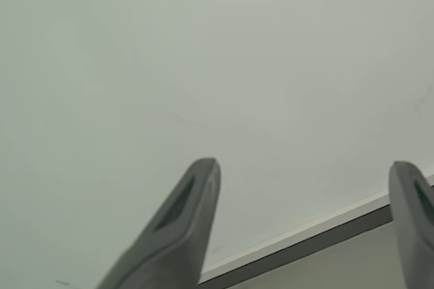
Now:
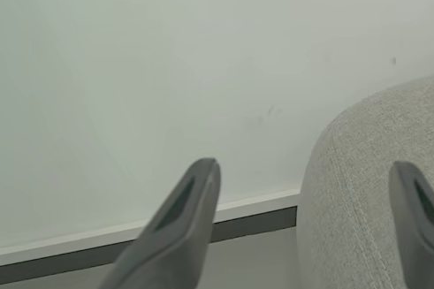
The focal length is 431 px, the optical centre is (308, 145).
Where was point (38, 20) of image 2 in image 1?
[247, 73]
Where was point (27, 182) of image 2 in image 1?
[261, 194]
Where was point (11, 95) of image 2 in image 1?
[239, 132]
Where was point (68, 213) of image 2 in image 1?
[293, 212]
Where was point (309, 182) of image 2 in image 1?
out of view
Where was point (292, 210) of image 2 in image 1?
out of view
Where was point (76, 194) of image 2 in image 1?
[296, 196]
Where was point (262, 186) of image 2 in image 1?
out of view
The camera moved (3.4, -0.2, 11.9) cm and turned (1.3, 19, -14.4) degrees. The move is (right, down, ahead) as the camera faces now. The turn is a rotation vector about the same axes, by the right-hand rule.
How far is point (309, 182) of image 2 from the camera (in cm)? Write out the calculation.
Match in image 1: out of view, so can't triangulate
Depth by eye ≈ 32.7 cm
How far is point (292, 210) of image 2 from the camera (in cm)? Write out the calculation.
Match in image 1: out of view, so can't triangulate
Depth by eye ≈ 68.2 cm
